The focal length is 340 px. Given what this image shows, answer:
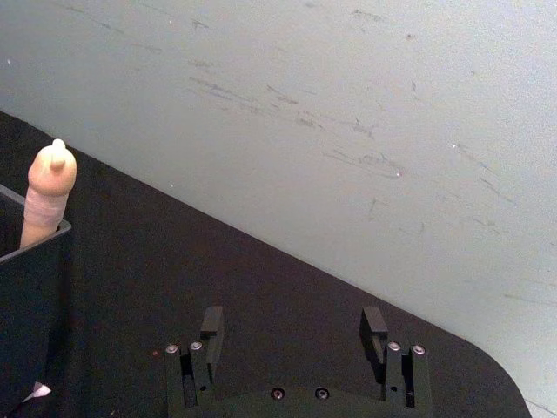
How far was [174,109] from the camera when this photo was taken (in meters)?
0.44

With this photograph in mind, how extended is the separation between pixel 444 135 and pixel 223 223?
0.924ft

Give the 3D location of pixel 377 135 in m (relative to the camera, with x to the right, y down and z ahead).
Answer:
(0.112, -0.082, 0.379)

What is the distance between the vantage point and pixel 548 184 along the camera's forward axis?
0.35 m

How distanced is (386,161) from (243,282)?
0.690 feet

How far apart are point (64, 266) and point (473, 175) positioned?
1.388ft

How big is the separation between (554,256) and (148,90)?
0.52m

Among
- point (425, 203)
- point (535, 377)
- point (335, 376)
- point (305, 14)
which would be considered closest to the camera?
point (335, 376)

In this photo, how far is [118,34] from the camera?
424 mm

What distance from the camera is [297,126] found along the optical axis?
1.317 ft

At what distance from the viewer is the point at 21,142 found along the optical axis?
45.2 centimetres

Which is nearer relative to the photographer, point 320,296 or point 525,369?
point 320,296

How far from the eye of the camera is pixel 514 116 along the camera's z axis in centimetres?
33.6

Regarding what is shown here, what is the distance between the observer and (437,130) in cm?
36.0

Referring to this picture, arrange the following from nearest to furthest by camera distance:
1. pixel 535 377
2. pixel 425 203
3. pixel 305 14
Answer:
pixel 305 14, pixel 425 203, pixel 535 377

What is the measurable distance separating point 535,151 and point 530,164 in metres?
0.01

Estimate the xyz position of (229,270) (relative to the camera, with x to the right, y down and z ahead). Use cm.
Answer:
(-5.3, 6.9, 38.6)

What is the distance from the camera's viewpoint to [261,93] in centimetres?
40.0

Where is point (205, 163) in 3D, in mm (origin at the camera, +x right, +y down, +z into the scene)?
(-93, -61, 452)

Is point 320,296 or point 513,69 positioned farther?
point 320,296

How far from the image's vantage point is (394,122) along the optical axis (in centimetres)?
36.9

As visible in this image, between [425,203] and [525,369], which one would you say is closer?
[425,203]

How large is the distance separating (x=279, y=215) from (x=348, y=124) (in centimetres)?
14.4
